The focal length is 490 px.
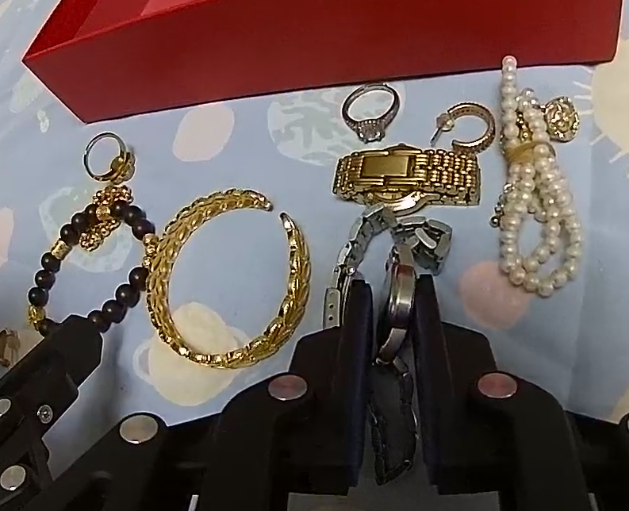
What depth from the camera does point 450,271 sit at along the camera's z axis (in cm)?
12.8

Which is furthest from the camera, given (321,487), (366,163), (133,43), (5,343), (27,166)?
(27,166)

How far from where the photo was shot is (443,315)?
12.4cm

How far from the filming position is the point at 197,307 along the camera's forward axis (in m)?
0.155

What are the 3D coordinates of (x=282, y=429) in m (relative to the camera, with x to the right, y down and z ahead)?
(-0.006, 0.029, 0.078)

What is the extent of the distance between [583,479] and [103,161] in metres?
0.213

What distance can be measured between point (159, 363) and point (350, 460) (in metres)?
0.096

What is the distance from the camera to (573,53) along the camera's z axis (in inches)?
5.16

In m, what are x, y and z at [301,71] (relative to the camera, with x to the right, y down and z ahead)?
(-0.006, -0.065, 0.165)

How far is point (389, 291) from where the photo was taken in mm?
121

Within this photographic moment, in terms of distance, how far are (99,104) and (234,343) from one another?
136 mm

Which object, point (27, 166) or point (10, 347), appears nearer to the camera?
point (10, 347)

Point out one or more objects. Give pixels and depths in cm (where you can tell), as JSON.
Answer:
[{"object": "silver ring", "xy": [371, 112]}, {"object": "silver watch", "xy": [399, 286], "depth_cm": 11.9}, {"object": "gold hoop earring", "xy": [469, 125]}, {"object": "coiled pearl necklace", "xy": [536, 199]}, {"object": "open gold bangle", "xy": [231, 278]}, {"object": "red box", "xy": [358, 9], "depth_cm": 13.4}]

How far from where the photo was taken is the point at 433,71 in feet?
0.503

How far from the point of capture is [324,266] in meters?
0.144

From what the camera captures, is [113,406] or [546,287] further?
[113,406]

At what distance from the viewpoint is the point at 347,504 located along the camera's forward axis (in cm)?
11.4

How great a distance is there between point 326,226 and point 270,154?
38 mm
